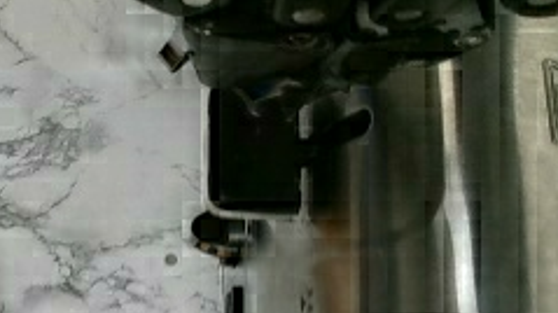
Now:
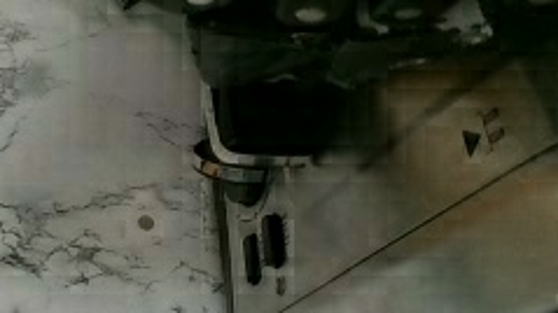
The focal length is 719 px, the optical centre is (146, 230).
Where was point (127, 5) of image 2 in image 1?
[174, 68]
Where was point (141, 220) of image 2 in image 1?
[167, 257]
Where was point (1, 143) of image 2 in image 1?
[63, 192]
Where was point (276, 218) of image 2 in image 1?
[240, 289]
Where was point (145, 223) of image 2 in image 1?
[170, 259]
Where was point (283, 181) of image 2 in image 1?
[246, 268]
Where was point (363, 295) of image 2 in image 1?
out of view
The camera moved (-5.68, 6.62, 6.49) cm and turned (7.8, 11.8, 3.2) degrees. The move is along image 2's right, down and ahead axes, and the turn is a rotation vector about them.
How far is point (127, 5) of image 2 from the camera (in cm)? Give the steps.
Same point in image 1: (174, 68)
Lens distortion: small
Corrected for the turn = (174, 68) rotated by (-7.8, -11.8, -3.2) degrees = (19, 170)
Parallax in y = 170 − 5 = 165 px
Pixels from centre = 170 − 230 = -60 px
Depth = (focal length × move down − pixels from centre × move ahead) / parallax = (719 × 6.62 − (-60) × 6.49) / 165 = (4759.78 − (-389.4)) / 165 = 5149.18 / 165 = 31.2 cm
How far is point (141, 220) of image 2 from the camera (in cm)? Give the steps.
Same point in image 1: (167, 257)
Lens distortion: small
Corrected for the turn = (167, 257) rotated by (-7.8, -11.8, -3.2) degrees = (21, 361)
Parallax in y = 361 − 220 = 141 px
Pixels from centre = 361 − 230 = 131 px
Depth = (focal length × move down − pixels from centre × move ahead) / parallax = (719 × 6.62 − 131 × 6.49) / 141 = (4759.78 − 850.19) / 141 = 3909.59 / 141 = 27.7 cm
